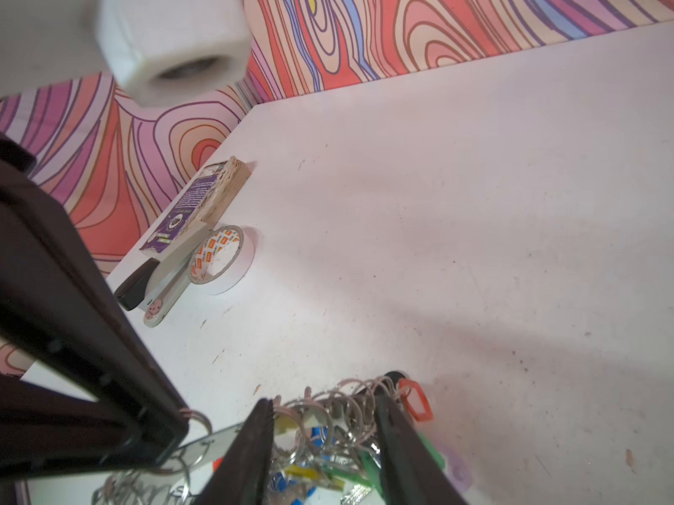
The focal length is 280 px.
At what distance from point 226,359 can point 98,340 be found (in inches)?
9.53

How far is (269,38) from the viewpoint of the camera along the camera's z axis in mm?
595

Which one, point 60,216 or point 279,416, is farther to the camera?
point 279,416

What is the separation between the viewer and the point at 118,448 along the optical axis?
0.078 metres

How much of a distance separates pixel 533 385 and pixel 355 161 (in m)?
0.306

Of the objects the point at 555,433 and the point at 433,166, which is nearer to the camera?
the point at 555,433

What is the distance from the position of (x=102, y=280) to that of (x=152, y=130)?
2.087 feet

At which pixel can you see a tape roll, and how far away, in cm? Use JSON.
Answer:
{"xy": [222, 258], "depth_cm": 37.5}

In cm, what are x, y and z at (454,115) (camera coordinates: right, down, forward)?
(14.7, -16.3, 36.8)

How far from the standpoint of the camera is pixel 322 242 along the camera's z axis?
1.088 ft

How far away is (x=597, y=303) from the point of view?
0.647 ft

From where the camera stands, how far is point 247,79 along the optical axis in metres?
0.700

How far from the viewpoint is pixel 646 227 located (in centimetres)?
21.2

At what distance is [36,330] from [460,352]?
0.733ft

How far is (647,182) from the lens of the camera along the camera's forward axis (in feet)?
0.753

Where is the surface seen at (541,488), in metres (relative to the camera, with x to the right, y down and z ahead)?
(0.109, 0.119, 0.159)

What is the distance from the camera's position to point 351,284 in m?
0.282

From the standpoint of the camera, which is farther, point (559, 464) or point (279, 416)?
point (559, 464)
